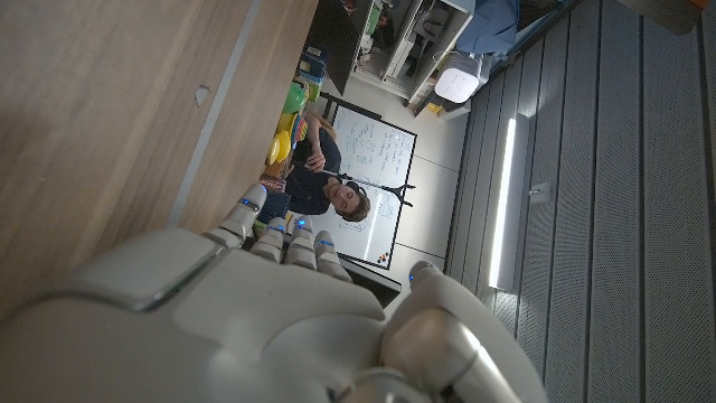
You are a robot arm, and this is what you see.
> Distance of the point at x=422, y=128 from the lens? Use feet.
The distance between the camera and the point at x=422, y=128 comes out to 8.8 feet.
> How far back from the lens is the point at x=643, y=297? Use feet.
The distance between the camera and the point at x=643, y=297 comes out to 3.4 feet.
> Could you tell me how far apart the point at x=499, y=375 and the point at x=410, y=265 really are? Use feet.
The distance from the point at x=499, y=375 to the point at x=410, y=265 is 8.0 feet.
> Measure the straight-line distance from the point at x=643, y=297 to the point at x=422, y=128. Use feet.
The real-world distance between the point at x=643, y=297 and the point at x=422, y=128 is approximately 6.7 feet.
> Compute the depth of the point at x=410, y=265 in camera coordinates. Use feet.
The point at x=410, y=265 lies at roughly 7.9 feet from the camera.
> I'd like the distance from the camera to the point at x=126, y=24. Use feet.
Relative to the camera, the point at x=126, y=24 sits at a depth of 0.4 feet.
> distance from camera to the point at x=398, y=58? Use feet.
The distance between the lens and the point at x=398, y=58 is 7.2 feet.
> How far apart are the point at x=398, y=58 and the point at x=519, y=235 in real space, point to point? Use feet.
The distance from the point at x=398, y=58 to the point at x=519, y=235 is 5.4 feet.
